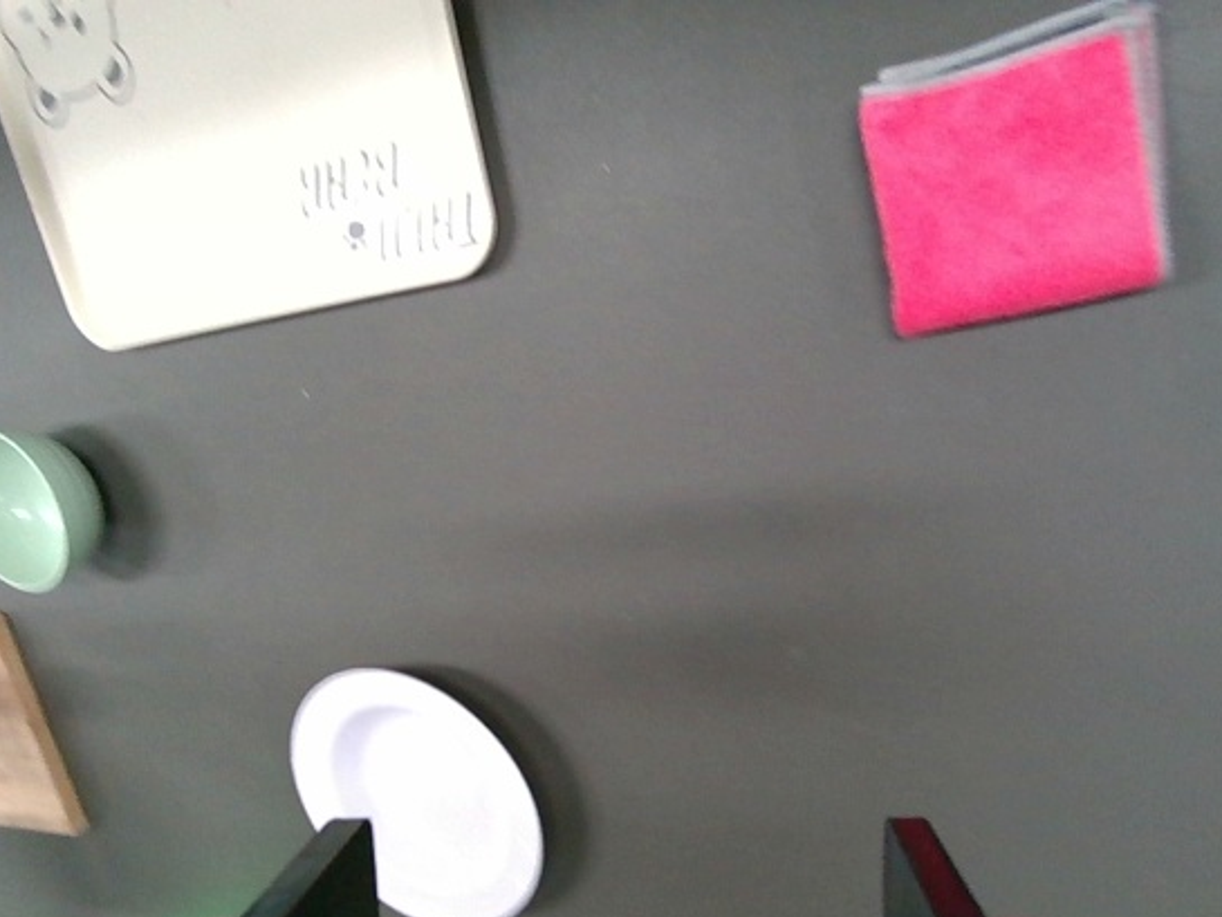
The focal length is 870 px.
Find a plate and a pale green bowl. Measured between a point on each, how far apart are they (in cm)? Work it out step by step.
Plate: at (386, 752), depth ≈ 66.7 cm
Pale green bowl: at (23, 503), depth ≈ 71.4 cm
Gap across the image ≈ 37.3 cm
Depth gap = 71.4 − 66.7 = 4.7 cm
Straight-line distance = √(gap across the image² + depth gap²) = √(37.3² + 4.7²) = 37.6 cm
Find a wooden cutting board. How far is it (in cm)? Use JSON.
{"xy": [7, 779], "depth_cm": 88.4}
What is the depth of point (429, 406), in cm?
56.6
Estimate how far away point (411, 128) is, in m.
0.508
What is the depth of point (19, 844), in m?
0.947
